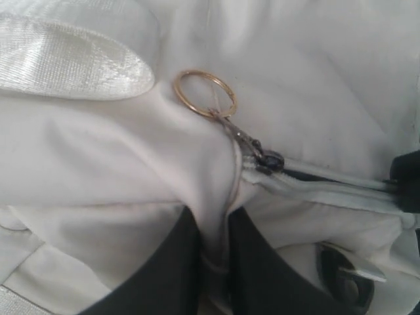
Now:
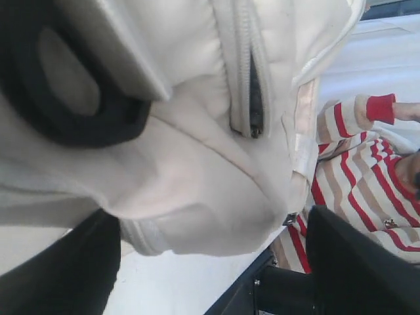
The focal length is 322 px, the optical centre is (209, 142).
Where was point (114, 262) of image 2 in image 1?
on the gripper
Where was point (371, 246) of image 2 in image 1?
on the gripper
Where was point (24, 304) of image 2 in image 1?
on the gripper
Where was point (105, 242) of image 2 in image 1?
on the gripper
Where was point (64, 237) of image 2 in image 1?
on the gripper
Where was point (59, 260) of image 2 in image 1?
on the gripper
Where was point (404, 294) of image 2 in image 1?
on the gripper
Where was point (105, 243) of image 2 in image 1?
on the gripper
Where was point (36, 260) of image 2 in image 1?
on the gripper
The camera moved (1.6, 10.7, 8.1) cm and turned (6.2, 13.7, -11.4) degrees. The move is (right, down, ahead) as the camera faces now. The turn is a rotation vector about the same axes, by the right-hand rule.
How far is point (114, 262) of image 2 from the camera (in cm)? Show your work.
Match in image 1: it moves with the camera, so can't triangulate
Estimated depth ~ 11.3 cm
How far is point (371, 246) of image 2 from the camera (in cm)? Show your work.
Match in image 1: it moves with the camera, so can't triangulate
Estimated depth ~ 8.8 cm
